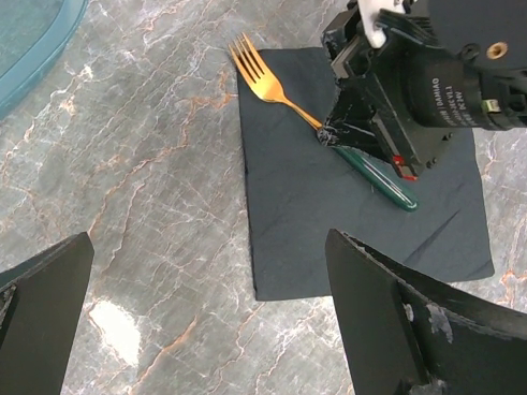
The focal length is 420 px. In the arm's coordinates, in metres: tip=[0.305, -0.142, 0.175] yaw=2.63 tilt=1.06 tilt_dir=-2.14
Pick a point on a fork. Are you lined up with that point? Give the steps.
Fork: at (264, 84)
Going straight down, the gripper lands at: (188, 254)
Error right in the image ~ 0.058 m
Error up in the image ~ 0.131 m
Image right, in the arm's axes = (cos(yaw), sin(yaw)) = (cos(2.63), sin(2.63)) = (-0.872, 0.490)
Image up, in the arm's axes = (-sin(yaw), cos(yaw)) = (-0.490, -0.872)
Move = error right * image right + error up * image up = 0.058 * (-0.872, 0.490) + 0.131 * (-0.490, -0.872) = (-0.115, -0.086) m
Target = tip + move = (0.305, -0.142) + (-0.115, -0.086) = (0.190, -0.228) m
Distance to move = sqrt((-0.115)**2 + (-0.086)**2) = 0.144 m
Lined up (within 0.02 m)? 0.144 >= 0.02, so no
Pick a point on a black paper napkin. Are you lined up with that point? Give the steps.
Black paper napkin: at (305, 193)
Going straight down, the gripper lands at: (188, 254)
Error right in the image ~ 0.090 m
Error up in the image ~ 0.046 m
Image right, in the arm's axes = (cos(yaw), sin(yaw)) = (cos(2.63), sin(2.63)) = (-0.872, 0.490)
Image up, in the arm's axes = (-sin(yaw), cos(yaw)) = (-0.490, -0.872)
Move = error right * image right + error up * image up = 0.090 * (-0.872, 0.490) + 0.046 * (-0.490, -0.872) = (-0.101, 0.004) m
Target = tip + move = (0.305, -0.142) + (-0.101, 0.004) = (0.204, -0.138) m
Distance to move = sqrt((-0.101)**2 + 0.004**2) = 0.101 m
Lined up (within 0.02 m)? 0.101 >= 0.02, so no
